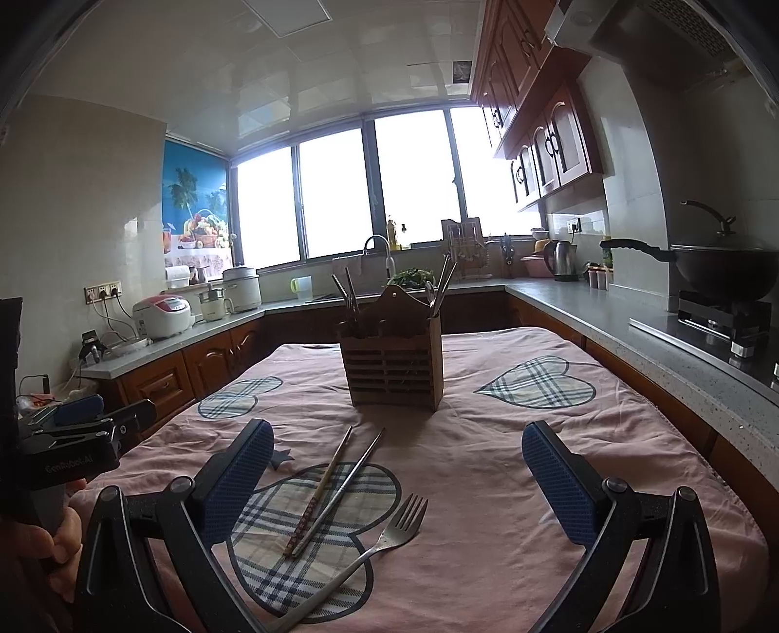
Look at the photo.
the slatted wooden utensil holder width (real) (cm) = 15
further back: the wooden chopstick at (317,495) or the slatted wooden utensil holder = slatted wooden utensil holder
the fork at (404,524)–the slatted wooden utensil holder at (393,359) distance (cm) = 25
